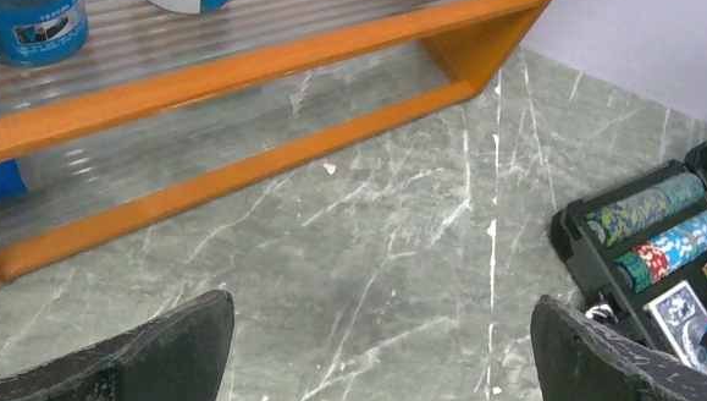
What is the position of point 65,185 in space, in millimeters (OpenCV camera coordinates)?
(-229, -11, 441)

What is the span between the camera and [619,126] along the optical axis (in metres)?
0.675

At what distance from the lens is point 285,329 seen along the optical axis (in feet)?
1.422

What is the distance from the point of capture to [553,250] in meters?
0.548

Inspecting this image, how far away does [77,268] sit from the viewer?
41.5 cm

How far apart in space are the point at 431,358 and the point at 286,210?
186mm

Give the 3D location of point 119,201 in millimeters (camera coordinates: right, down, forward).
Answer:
(-190, 1, 447)

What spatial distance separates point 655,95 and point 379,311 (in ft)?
1.774

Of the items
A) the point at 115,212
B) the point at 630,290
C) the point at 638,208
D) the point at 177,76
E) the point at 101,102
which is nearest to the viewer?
the point at 101,102

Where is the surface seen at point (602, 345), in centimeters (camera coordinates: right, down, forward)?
(4.8, 2.8, 9.6)

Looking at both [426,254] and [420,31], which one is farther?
[426,254]

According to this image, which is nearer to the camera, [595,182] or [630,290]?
[630,290]

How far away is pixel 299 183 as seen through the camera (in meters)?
0.502

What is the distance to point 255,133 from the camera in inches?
20.24

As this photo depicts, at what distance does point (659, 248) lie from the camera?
1.646 feet

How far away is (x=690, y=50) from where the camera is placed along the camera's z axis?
654 millimetres

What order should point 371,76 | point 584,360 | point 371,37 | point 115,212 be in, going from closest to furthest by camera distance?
point 584,360, point 371,37, point 115,212, point 371,76

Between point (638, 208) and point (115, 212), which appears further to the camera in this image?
point (638, 208)

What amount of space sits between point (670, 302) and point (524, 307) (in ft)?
0.472

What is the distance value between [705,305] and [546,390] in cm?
49.3

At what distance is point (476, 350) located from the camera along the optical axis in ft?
1.541

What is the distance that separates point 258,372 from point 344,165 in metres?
0.213
